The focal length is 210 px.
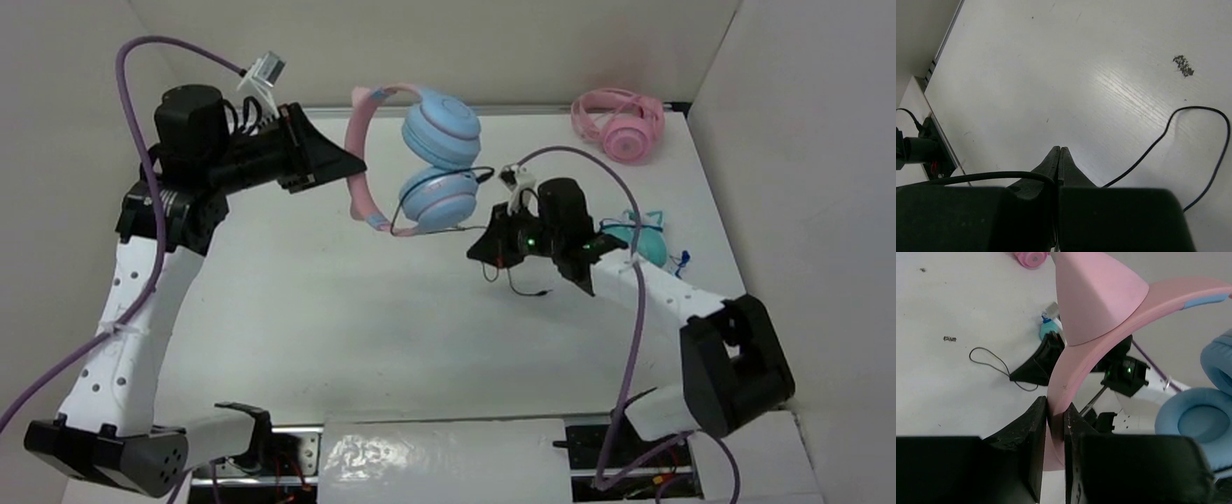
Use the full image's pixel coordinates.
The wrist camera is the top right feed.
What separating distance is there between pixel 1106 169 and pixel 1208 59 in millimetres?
168

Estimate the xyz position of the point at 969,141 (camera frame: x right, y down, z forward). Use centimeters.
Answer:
(-21.3, 3.5, 44.2)

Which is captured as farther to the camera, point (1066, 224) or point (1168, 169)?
point (1168, 169)

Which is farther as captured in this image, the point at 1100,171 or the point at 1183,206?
the point at 1100,171

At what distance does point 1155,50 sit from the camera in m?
0.247

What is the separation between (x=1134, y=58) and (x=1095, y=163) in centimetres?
14.4

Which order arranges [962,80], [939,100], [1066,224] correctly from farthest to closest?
[939,100]
[962,80]
[1066,224]

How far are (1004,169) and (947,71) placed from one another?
13.09 inches

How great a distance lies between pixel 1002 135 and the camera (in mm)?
385

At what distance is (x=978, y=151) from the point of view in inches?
16.52

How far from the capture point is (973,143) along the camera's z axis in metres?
0.432

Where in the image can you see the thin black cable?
(1224, 152)

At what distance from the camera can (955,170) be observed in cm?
45.0

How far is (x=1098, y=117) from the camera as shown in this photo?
28.0cm

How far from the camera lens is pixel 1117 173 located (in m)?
0.257

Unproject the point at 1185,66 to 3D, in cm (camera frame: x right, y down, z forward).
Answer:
(13.0, -6.5, 22.8)

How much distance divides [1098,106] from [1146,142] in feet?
0.258

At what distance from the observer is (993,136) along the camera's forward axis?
399 mm
